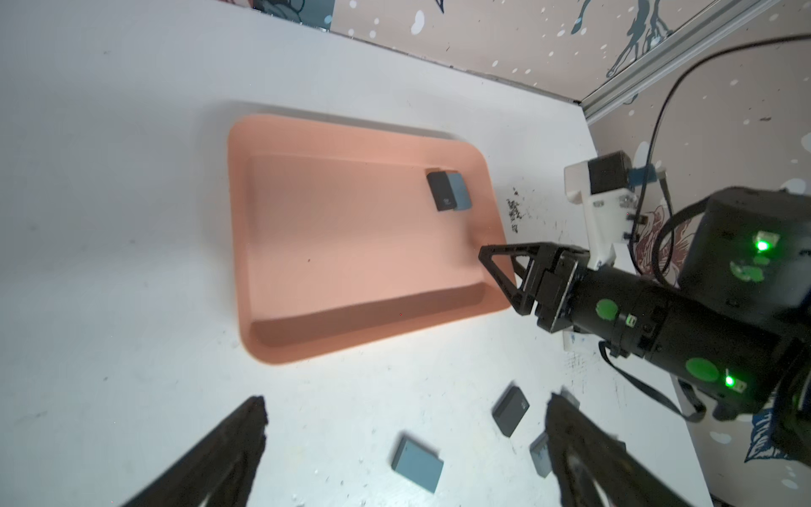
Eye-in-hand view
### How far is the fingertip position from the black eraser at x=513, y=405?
0.275 meters

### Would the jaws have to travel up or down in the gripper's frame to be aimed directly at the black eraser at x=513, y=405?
Down

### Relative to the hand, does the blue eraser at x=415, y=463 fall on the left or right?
Right

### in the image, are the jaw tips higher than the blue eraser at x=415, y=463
Yes

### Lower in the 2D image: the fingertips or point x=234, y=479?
Point x=234, y=479

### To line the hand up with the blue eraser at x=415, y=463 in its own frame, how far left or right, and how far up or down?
Right 0.010 meters, then down 0.184 meters

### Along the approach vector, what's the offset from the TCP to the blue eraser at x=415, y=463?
0.081 meters

